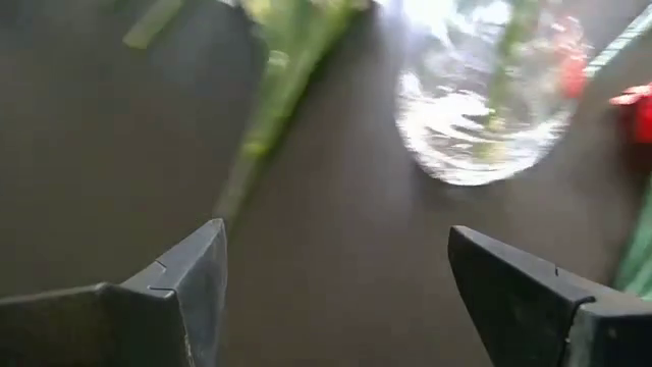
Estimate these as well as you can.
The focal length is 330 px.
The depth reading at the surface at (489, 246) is 84 mm.
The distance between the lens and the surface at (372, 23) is 262 mm.
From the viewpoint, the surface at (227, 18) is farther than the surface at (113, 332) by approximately 253 mm.
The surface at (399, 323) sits 160 mm from the camera.
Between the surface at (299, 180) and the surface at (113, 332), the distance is 164 mm.
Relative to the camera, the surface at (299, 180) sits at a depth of 206 mm.
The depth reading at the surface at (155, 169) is 228 mm.
